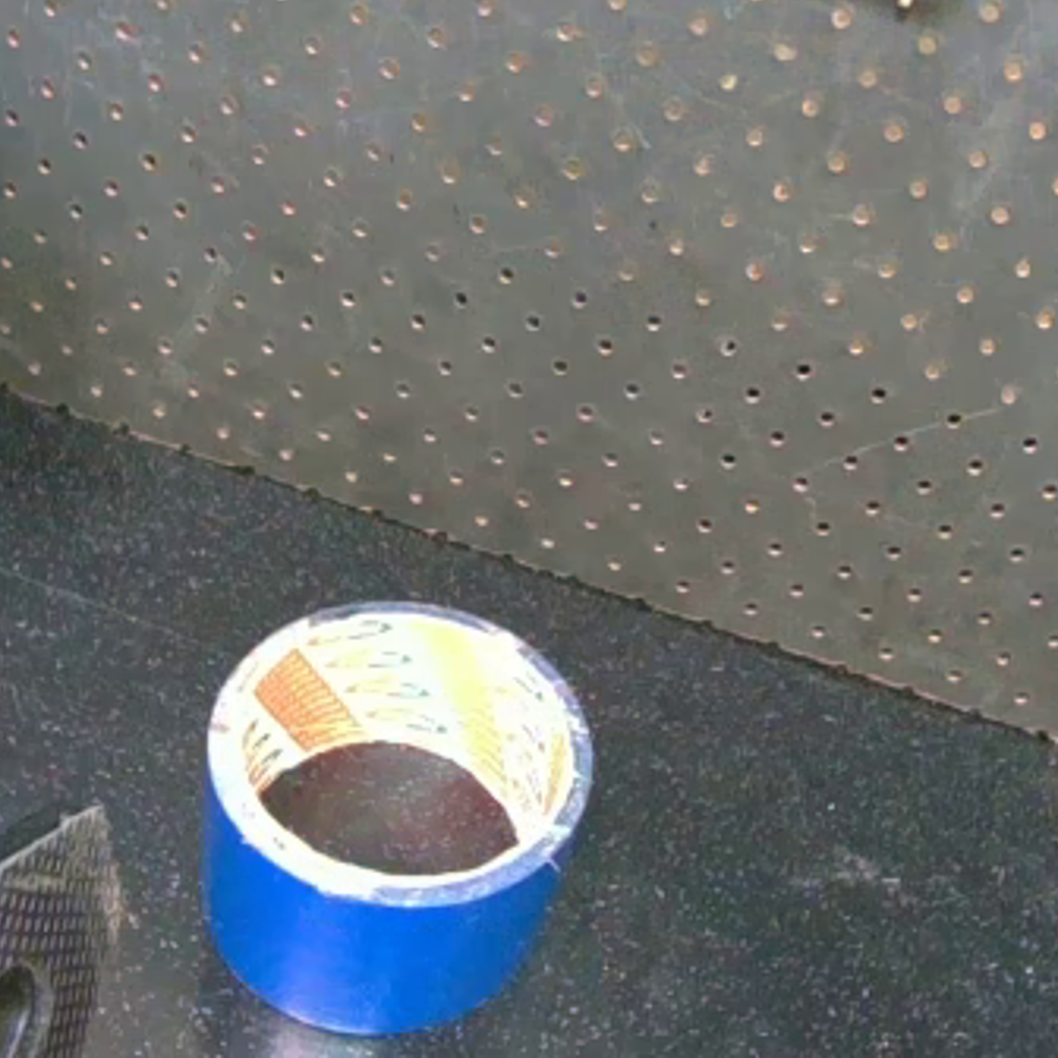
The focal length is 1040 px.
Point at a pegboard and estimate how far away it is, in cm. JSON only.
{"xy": [990, 332], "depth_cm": 32.0}
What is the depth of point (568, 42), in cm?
30.8
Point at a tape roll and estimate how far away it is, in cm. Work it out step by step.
Position in the image: (373, 949)
Opposite edges: (206, 820), (577, 820)
Apparent size = 577 - 206 = 371 px
Physical size ≈ 8.1 cm
Distance from the camera = focal length * physical size / apparent size = 1040 * 8.1 / 371 = 22.7 cm
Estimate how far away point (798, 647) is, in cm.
37.6
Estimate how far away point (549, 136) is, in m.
0.32
